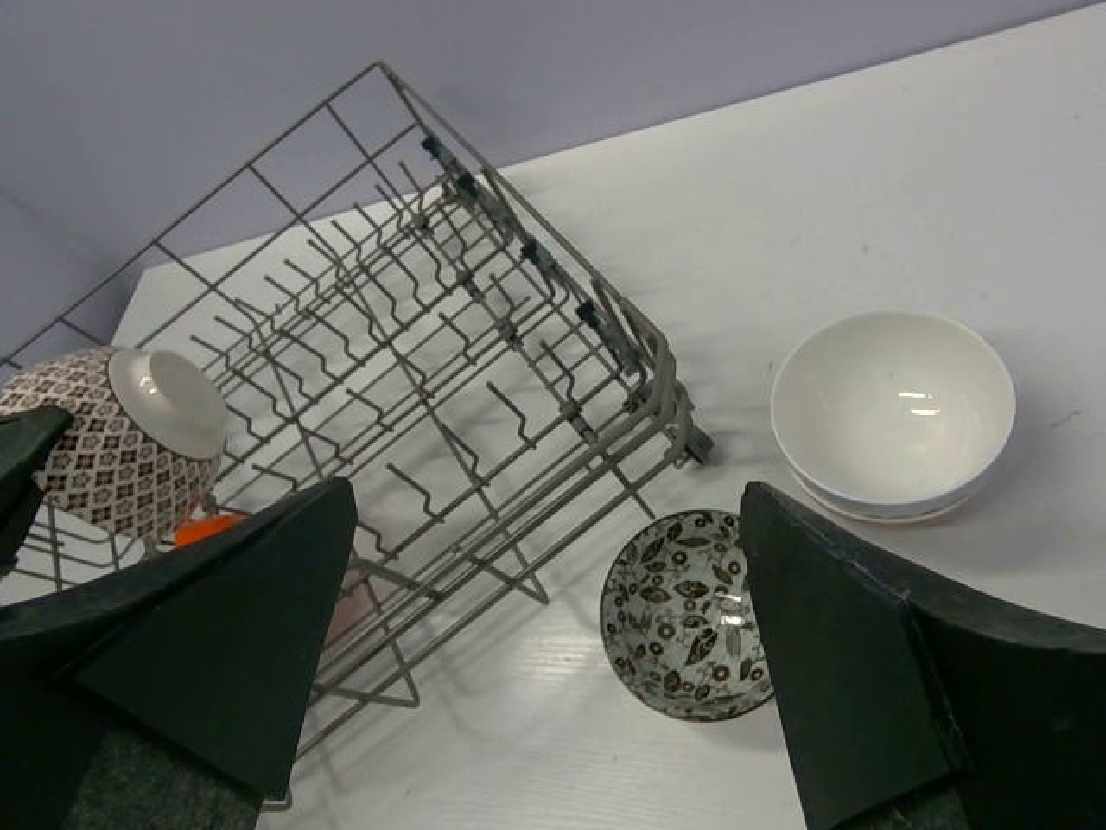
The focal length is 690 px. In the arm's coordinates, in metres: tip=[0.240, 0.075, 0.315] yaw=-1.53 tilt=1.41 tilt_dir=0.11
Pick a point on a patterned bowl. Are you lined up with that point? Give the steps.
Patterned bowl: at (681, 638)
Spot straight below the gripper: (765, 685)
Gap right in the picture ≈ -0.045 m
Gap up in the picture ≈ 0.028 m
Picture right, in the arm's axes = (cos(yaw), sin(yaw)) = (cos(-1.53), sin(-1.53)) = (0.041, -0.999)
Picture up, in the arm's axes = (-sin(yaw), cos(yaw)) = (0.999, 0.041)
Move = gap right × picture right + gap up × picture up = -0.045 × (0.041, -0.999) + 0.028 × (0.999, 0.041) = (0.026, 0.046) m
Target = tip + move = (0.240, 0.075) + (0.026, 0.046) = (0.266, 0.121) m
Length of the move = √(0.026² + 0.046²) = 0.053 m
Lined up (within 0.02 m)? 0.053 ≥ 0.02, so no
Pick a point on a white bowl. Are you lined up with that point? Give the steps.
White bowl: at (892, 402)
Spot straight below the gripper: (765, 685)
Gap right in the picture ≈ 0.100 m
Gap up in the picture ≈ 0.143 m
Picture right, in the arm's axes = (cos(yaw), sin(yaw)) = (cos(-1.53), sin(-1.53)) = (0.041, -0.999)
Picture up, in the arm's axes = (-sin(yaw), cos(yaw)) = (0.999, 0.041)
Move = gap right × picture right + gap up × picture up = 0.100 × (0.041, -0.999) + 0.143 × (0.999, 0.041) = (0.147, -0.094) m
Target = tip + move = (0.240, 0.075) + (0.147, -0.094) = (0.387, -0.019) m
Length of the move = √(0.147² + (-0.094)²) = 0.174 m
Lined up (within 0.02 m)? 0.174 ≥ 0.02, so no
